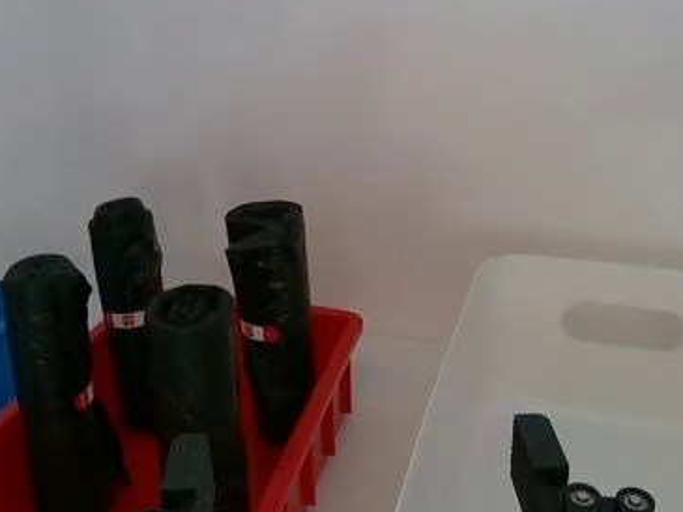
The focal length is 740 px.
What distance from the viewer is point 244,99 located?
1.900 ft

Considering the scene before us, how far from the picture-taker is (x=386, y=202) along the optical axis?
58.1cm

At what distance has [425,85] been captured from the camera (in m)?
0.532

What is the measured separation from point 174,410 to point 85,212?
377 millimetres

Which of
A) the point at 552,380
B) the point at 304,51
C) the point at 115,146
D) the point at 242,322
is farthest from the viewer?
the point at 115,146

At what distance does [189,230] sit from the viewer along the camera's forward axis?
2.118 ft

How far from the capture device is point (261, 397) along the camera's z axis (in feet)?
1.558

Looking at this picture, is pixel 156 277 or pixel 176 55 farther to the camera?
pixel 176 55

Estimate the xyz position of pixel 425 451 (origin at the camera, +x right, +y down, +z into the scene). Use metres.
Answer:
(0.038, 0.089, 0.339)

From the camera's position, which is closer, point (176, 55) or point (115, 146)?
point (176, 55)

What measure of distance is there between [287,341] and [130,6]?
306 mm

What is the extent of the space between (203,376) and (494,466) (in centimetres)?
22.0

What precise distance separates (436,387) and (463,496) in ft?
0.386

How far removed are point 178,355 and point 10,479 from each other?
16.3cm

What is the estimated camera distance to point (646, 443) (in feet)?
1.582

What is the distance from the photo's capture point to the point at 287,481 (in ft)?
1.221

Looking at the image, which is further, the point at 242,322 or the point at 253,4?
the point at 253,4

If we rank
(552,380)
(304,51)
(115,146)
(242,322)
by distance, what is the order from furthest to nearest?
(115,146), (304,51), (552,380), (242,322)

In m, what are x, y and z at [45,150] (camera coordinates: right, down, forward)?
(-0.263, -0.094, 0.651)

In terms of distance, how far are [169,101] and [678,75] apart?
0.383 metres

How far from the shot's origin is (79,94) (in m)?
0.618

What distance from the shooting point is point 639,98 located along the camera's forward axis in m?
0.493

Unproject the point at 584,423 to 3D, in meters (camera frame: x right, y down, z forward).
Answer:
(0.165, 0.113, 0.504)
